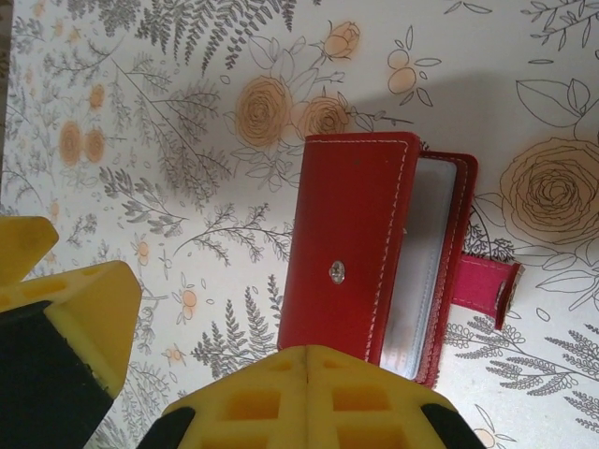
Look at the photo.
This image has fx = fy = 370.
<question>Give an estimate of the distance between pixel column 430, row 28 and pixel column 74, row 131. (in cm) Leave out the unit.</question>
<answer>30.1</answer>
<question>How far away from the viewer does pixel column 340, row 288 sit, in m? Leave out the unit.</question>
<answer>0.140</answer>
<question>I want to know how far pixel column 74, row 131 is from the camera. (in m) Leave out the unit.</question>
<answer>0.316</answer>
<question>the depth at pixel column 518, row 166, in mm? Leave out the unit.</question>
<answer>140</answer>
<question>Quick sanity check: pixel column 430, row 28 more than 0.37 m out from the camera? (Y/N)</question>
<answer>N</answer>
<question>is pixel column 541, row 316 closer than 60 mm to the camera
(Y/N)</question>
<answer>N</answer>
